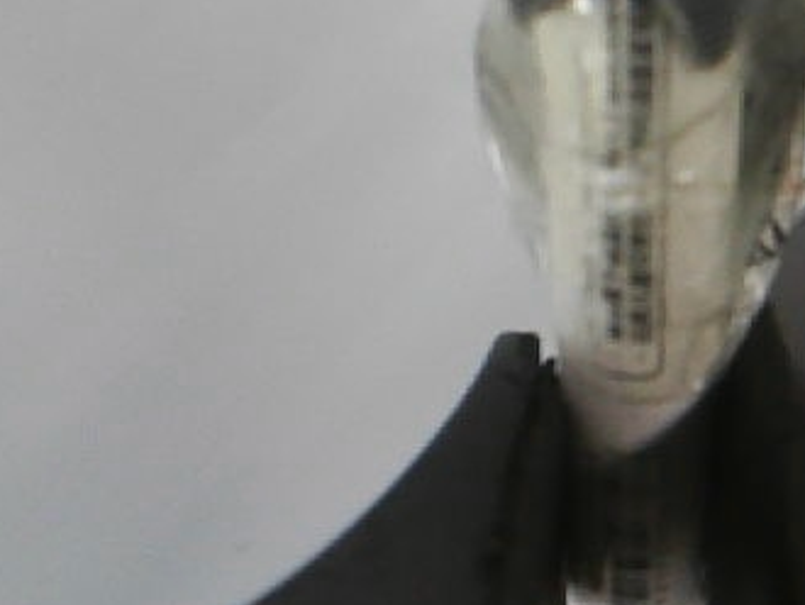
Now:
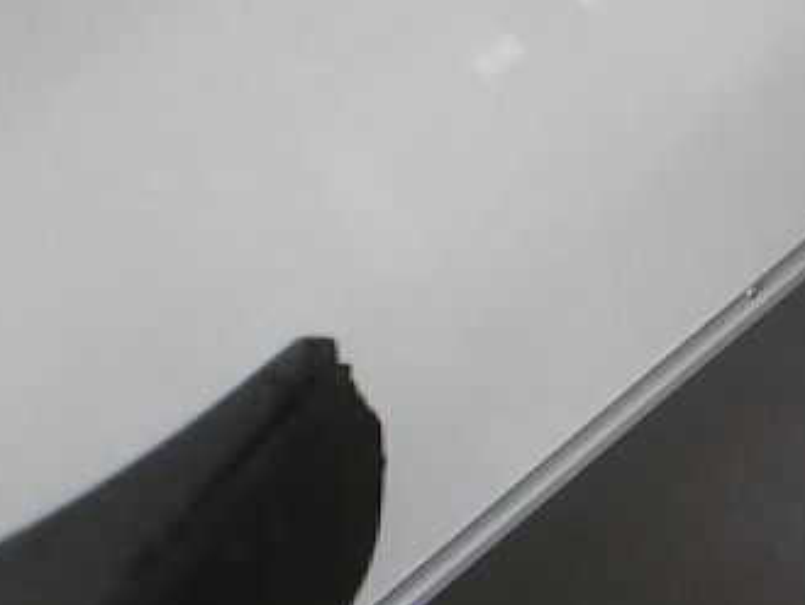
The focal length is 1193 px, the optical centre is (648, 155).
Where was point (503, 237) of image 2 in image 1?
hidden
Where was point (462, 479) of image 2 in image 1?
hidden
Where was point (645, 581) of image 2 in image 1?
hidden
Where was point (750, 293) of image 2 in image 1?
out of view
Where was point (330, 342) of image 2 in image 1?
on the gripper
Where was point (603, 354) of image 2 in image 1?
hidden
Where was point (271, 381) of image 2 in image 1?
on the gripper
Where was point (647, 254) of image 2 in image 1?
out of view
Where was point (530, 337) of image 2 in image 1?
hidden
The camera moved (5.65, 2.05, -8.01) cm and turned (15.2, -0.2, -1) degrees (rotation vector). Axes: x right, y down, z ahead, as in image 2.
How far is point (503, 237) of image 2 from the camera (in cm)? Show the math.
Same point in image 1: hidden, so can't triangulate
Depth by eye ≈ 37.9 cm
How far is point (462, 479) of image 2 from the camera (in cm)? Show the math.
Same point in image 1: hidden, so can't triangulate
Depth by eye ≈ 42.2 cm
